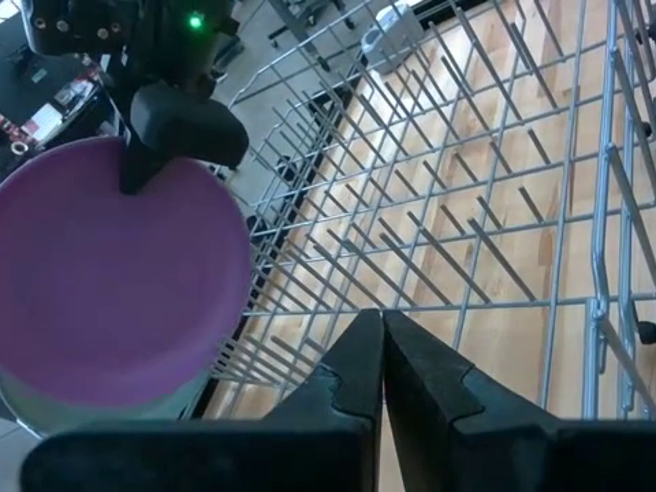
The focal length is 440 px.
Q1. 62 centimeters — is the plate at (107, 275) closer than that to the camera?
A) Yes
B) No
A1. A

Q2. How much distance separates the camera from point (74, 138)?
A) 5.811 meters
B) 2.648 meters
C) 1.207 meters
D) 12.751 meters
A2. B

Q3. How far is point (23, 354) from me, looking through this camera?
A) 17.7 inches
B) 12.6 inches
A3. B

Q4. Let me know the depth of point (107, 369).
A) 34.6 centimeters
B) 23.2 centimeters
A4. A

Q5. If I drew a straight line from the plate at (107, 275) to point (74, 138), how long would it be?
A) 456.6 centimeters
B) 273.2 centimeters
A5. B

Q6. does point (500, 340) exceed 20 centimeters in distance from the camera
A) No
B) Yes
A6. B

